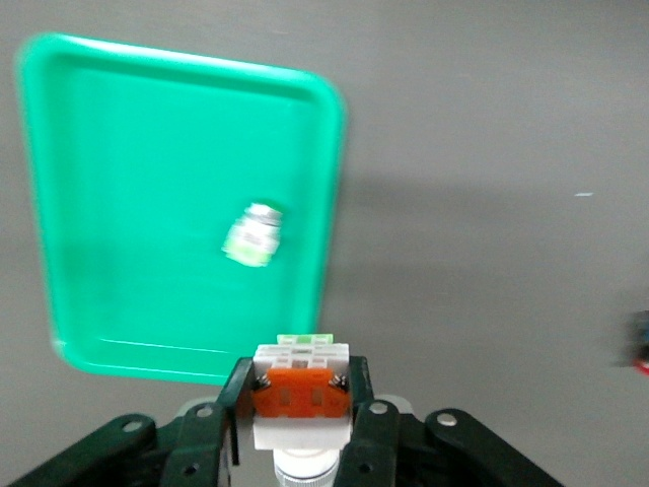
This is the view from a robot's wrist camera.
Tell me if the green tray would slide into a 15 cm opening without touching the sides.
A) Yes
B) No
B) No

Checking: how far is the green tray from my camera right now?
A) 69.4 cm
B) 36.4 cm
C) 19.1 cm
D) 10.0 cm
B) 36.4 cm

